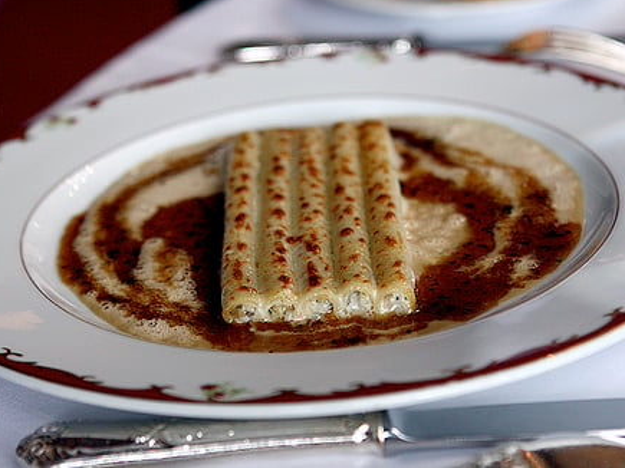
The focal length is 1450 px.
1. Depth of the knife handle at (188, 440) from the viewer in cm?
43.3 cm
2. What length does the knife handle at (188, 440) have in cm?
11.0 cm
